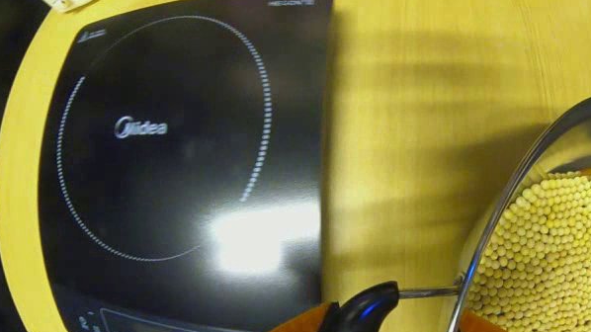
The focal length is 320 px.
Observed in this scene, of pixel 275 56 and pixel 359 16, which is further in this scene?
pixel 359 16

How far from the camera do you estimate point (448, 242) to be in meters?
0.207

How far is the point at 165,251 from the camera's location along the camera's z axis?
0.652ft

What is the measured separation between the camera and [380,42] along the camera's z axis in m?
0.247

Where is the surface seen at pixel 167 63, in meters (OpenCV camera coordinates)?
(-0.103, -0.086, 0.217)

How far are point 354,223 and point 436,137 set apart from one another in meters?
0.097

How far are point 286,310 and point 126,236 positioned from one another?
130 millimetres

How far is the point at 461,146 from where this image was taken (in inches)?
8.59

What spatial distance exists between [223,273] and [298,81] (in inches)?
5.73

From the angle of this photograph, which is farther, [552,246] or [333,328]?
[552,246]

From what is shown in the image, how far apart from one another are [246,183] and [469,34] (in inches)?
9.56

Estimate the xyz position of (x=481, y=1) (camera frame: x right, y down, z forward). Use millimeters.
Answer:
(172, -199, 241)

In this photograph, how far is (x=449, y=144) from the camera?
0.721 feet

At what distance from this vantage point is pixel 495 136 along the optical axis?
0.705ft

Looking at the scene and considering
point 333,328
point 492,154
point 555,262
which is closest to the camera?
point 333,328

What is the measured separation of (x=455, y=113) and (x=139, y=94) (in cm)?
24.8

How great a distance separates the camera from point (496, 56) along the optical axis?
0.747 ft

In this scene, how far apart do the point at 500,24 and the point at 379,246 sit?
26.6cm

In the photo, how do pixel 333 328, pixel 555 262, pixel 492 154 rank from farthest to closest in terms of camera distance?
pixel 492 154 > pixel 555 262 > pixel 333 328

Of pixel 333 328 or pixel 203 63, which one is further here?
pixel 203 63

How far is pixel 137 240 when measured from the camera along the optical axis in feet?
0.666

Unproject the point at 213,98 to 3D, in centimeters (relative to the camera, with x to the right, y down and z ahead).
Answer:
(-5.7, -5.1, 20.6)

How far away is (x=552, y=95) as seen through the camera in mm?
213
